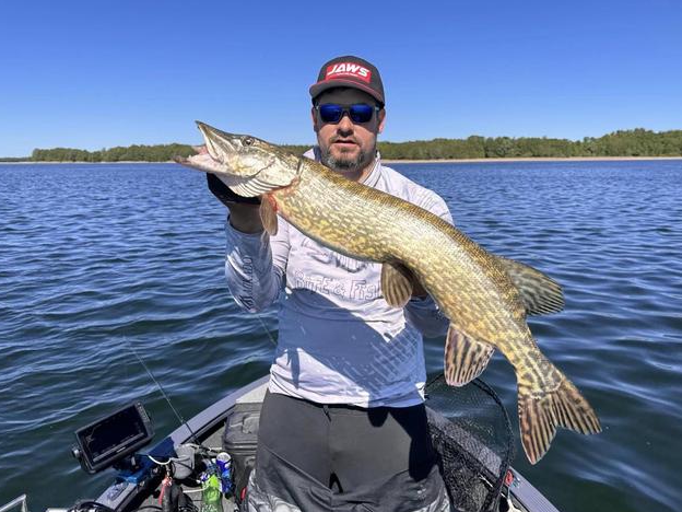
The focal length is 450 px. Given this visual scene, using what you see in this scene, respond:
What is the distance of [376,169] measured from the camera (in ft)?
9.22

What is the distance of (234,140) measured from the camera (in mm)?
2379

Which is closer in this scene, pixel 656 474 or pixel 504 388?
pixel 656 474

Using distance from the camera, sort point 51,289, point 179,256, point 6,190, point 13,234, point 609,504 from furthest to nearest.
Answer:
1. point 6,190
2. point 13,234
3. point 179,256
4. point 51,289
5. point 609,504

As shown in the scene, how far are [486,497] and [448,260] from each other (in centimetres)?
162

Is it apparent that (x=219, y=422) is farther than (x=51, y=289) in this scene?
No

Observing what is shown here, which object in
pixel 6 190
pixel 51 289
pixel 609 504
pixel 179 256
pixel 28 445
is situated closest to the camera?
pixel 609 504

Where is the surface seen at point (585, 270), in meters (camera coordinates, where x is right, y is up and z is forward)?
(5.51, -0.33, 10.34)

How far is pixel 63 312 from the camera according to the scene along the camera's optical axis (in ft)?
26.9

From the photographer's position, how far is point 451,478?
10.6 ft

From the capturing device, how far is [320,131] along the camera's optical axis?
9.04 ft

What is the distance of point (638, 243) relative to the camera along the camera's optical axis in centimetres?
1315

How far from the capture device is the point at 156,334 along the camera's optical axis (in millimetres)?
7318

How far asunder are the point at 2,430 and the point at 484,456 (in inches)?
203

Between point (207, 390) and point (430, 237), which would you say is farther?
point (207, 390)

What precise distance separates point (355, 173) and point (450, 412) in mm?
2171

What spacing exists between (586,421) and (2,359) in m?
7.54

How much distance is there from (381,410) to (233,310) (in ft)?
20.7

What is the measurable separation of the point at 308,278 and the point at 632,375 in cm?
528

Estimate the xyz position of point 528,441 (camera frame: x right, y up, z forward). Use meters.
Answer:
(0.89, -0.88, 2.18)

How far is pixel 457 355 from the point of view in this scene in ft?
7.57

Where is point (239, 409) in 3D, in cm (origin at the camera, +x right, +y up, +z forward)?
(-85, -129, 381)

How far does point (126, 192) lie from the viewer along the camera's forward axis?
3307 centimetres
